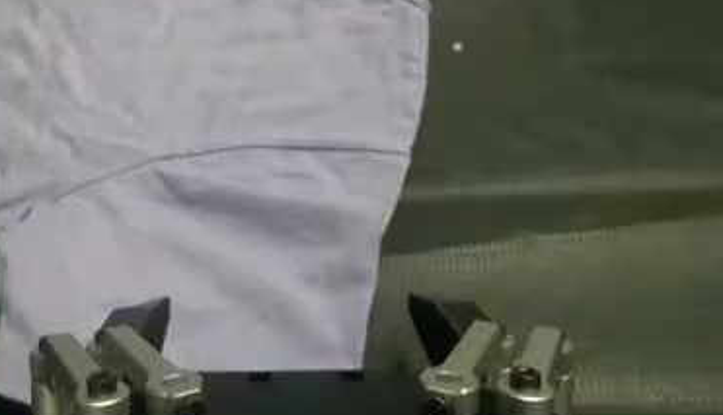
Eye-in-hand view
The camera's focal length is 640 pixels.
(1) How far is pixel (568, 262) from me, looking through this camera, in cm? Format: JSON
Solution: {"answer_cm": 28.6}
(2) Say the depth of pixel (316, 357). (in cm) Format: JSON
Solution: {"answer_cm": 26.2}
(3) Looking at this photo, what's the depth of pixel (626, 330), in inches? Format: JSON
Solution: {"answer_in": 10.5}
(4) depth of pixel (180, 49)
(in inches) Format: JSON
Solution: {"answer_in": 15.5}
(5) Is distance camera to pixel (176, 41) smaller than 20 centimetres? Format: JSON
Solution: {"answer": false}
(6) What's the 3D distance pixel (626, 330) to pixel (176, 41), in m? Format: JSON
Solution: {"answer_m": 0.297}
